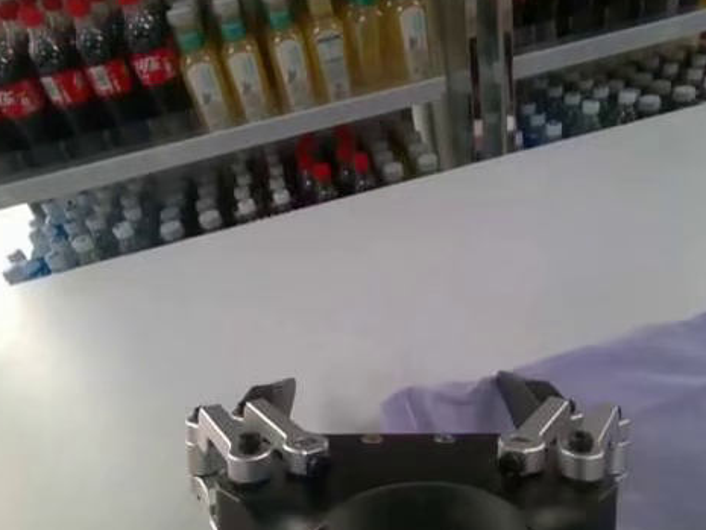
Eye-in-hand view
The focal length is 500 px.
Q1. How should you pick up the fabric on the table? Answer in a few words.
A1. Pinch a fold and lift gently.

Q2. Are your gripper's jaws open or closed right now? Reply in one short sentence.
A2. The gripper is open, with its two jaws spread apart.

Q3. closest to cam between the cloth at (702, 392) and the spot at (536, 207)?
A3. cloth at (702, 392)

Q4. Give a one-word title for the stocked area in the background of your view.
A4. Beverages

